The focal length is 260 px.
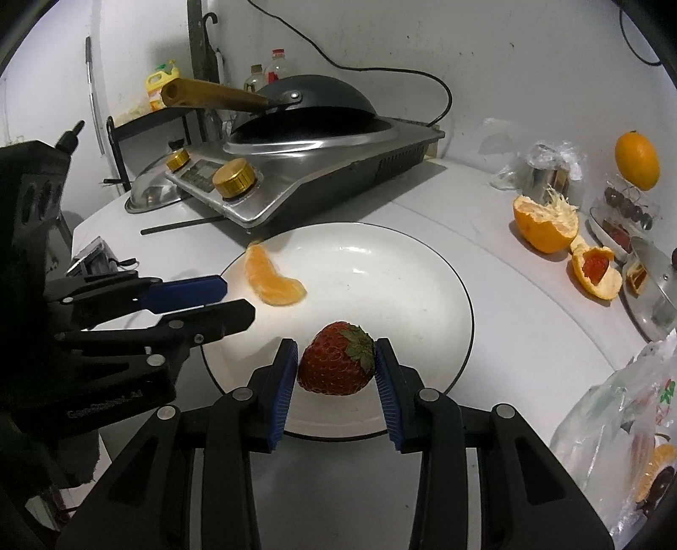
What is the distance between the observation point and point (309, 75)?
0.375 metres

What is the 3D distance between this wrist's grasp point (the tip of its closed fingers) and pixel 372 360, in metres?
0.029

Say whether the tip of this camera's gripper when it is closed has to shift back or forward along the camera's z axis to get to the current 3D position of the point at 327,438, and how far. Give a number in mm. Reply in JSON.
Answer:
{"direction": "back", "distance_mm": 26}

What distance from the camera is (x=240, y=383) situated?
14.1 centimetres

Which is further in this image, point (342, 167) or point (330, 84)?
point (330, 84)

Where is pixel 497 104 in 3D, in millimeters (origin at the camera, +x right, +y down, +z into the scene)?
(321, -340, 354)

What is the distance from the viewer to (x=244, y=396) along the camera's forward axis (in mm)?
74

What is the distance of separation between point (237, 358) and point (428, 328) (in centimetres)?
13.3

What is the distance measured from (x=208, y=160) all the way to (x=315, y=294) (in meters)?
0.262

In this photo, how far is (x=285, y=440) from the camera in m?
0.130

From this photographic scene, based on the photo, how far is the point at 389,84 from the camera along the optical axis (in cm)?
46.4

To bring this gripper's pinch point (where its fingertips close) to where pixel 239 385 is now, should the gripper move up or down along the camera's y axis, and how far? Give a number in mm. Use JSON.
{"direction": "down", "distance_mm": 28}

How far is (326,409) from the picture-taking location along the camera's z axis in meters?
0.136

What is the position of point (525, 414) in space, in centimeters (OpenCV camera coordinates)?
(13.0, 9.4, 12.3)

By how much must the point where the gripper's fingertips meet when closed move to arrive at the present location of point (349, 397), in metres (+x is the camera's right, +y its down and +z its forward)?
(0.007, 0.035, 0.014)

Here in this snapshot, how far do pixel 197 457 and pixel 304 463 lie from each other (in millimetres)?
69

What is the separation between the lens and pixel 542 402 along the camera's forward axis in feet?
0.413

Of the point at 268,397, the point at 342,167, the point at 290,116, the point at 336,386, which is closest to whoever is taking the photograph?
the point at 268,397

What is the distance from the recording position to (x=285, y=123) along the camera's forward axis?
1.129ft

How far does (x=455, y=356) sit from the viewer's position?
0.136m

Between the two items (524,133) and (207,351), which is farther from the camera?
(524,133)

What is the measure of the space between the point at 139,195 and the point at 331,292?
51.9 cm

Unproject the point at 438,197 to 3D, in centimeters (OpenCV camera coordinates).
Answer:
(15.1, -11.6, 34.9)

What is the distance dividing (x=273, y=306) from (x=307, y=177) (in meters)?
0.113

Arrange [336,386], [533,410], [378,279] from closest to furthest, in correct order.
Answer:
[336,386] → [533,410] → [378,279]

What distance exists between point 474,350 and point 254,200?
213 mm
